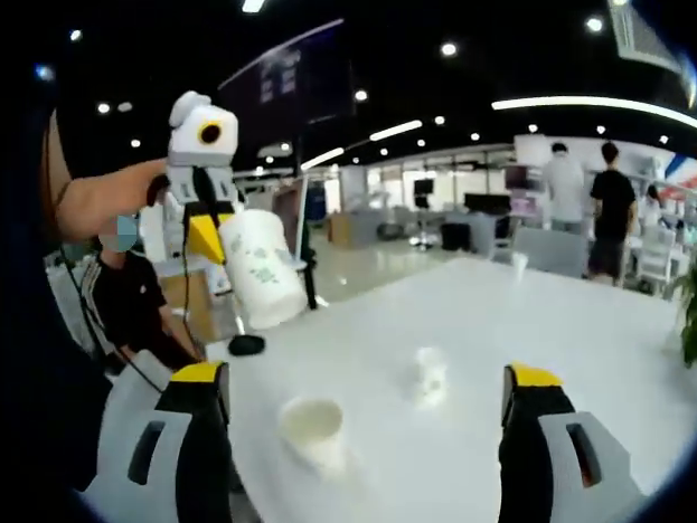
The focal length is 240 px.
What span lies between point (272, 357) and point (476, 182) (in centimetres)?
558.2

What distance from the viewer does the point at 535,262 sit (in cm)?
99.5

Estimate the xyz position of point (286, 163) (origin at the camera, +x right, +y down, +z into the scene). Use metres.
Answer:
(-1.608, -2.513, 5.607)

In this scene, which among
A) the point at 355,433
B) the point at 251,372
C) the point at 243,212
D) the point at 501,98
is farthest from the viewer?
the point at 501,98

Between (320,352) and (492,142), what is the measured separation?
5.72 metres

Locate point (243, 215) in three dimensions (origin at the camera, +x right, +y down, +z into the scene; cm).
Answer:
(-9.0, -3.9, 18.6)

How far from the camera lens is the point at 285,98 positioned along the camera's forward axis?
0.55 meters

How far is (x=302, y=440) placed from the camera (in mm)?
183

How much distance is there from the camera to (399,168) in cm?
538.3

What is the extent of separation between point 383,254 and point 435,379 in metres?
4.32

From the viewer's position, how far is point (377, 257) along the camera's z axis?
4.42m

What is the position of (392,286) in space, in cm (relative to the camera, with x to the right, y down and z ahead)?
(15.9, 9.2, 85.4)

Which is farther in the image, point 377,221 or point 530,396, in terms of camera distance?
point 377,221

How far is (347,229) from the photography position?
17.074 ft

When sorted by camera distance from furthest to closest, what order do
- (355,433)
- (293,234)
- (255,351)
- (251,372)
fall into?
1. (293,234)
2. (255,351)
3. (251,372)
4. (355,433)

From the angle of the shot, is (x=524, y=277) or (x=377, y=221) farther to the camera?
(x=377, y=221)

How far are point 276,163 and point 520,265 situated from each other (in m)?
5.95

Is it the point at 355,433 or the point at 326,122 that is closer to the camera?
the point at 355,433

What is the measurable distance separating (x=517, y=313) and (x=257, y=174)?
6.09 m

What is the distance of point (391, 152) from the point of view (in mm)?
5397

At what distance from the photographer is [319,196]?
567.9 cm

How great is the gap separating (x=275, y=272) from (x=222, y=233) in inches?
2.54

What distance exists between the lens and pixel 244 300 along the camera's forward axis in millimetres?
171
